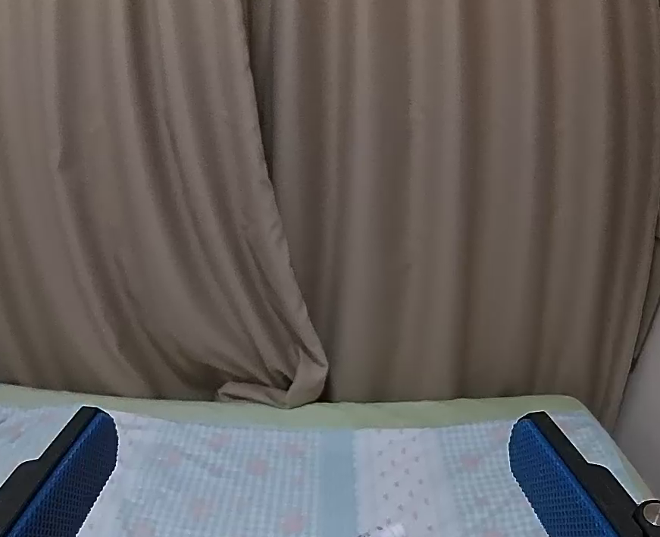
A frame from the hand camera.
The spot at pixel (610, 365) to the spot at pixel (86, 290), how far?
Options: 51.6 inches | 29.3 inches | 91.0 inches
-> 51.6 inches
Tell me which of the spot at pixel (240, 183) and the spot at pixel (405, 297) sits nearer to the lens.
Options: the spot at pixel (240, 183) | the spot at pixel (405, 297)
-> the spot at pixel (240, 183)
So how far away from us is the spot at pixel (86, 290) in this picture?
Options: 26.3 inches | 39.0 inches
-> 39.0 inches
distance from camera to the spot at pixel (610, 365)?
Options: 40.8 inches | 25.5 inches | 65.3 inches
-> 40.8 inches
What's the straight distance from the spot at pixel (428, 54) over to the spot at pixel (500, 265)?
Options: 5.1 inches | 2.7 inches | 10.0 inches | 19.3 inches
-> 19.3 inches
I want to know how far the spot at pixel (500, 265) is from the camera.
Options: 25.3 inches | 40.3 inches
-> 40.3 inches
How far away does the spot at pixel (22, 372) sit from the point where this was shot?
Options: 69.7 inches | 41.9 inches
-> 41.9 inches
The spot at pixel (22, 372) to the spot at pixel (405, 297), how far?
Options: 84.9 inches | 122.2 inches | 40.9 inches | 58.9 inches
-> 40.9 inches
